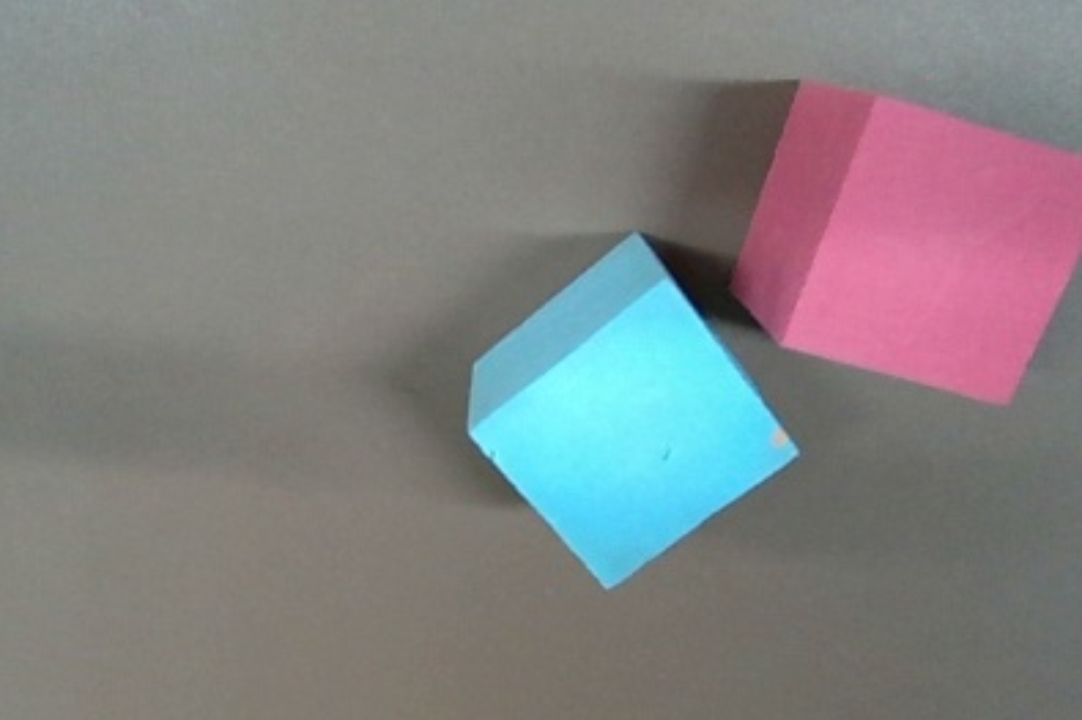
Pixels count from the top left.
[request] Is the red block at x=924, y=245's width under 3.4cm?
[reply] No.
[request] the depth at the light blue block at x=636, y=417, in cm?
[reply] Approx. 26.3cm.
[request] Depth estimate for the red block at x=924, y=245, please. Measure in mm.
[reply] Approx. 243mm.
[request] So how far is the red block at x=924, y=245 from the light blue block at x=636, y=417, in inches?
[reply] Approx. 3.0in.
